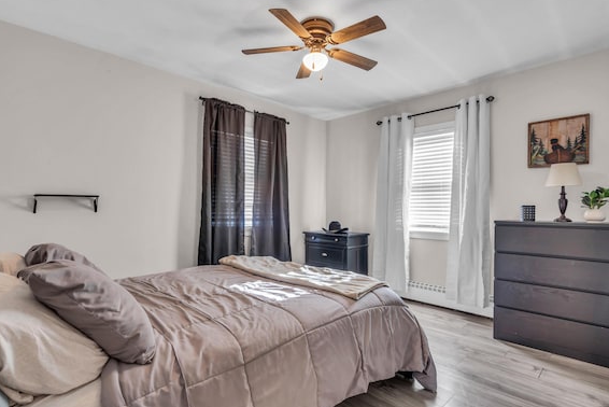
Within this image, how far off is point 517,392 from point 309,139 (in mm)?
3787

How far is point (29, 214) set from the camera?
2535 millimetres

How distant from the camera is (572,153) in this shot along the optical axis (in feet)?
9.79

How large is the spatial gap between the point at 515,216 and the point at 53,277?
12.4 ft

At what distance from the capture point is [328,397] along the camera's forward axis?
157 centimetres

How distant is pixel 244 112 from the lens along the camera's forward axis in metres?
3.90

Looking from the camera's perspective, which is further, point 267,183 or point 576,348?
point 267,183

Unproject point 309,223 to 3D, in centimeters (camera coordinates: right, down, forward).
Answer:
(7, 31, 486)

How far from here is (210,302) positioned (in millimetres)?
1814

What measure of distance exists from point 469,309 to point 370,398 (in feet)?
7.18

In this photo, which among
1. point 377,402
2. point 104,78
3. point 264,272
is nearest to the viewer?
point 377,402

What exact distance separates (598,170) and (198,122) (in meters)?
3.89

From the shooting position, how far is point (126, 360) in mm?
1142

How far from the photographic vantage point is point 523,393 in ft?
6.73

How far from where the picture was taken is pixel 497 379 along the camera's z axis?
2216 mm

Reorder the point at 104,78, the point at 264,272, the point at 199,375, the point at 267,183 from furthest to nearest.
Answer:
the point at 267,183
the point at 104,78
the point at 264,272
the point at 199,375

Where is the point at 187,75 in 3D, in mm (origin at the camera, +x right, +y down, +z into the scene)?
(-1250, -1358, 3443)

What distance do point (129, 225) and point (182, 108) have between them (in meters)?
1.36

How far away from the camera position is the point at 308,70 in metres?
2.63

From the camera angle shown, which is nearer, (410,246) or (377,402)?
(377,402)

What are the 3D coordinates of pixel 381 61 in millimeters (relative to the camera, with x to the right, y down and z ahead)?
(733, -1349, 3112)

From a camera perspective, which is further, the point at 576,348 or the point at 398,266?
the point at 398,266

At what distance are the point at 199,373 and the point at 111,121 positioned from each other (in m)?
2.66
